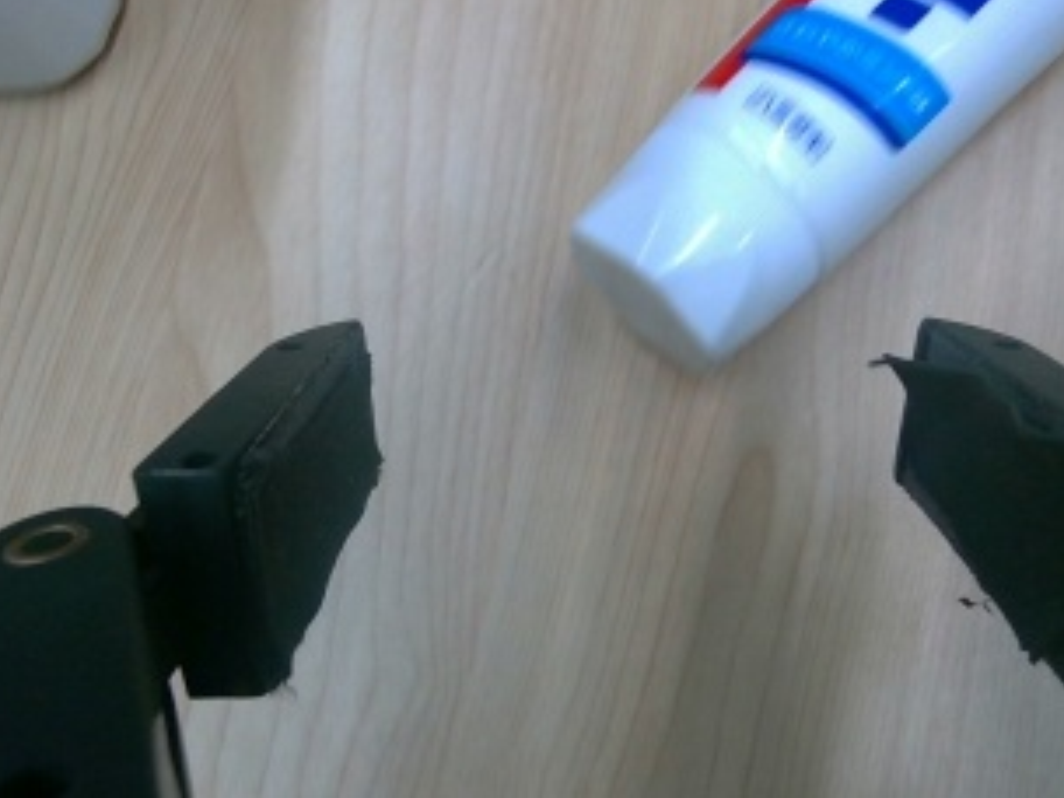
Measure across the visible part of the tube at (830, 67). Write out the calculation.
Actual span ~ 4.0 cm
Edges: (771, 3), (929, 176)
Apparent span = sqrt((929 - 771)**2 + (176 - 3)**2) = 234 px
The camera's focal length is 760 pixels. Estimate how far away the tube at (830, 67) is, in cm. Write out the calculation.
Distance = focal length * actual span / apparent span = 760 * 4.0 / 234 = 13.0 cm
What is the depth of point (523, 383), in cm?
15.8
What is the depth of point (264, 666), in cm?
7.2
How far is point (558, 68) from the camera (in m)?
0.17
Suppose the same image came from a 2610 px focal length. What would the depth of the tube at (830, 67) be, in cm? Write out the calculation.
Distance = focal length * actual span / apparent span = 2610 * 4.0 / 234 = 44.6 cm
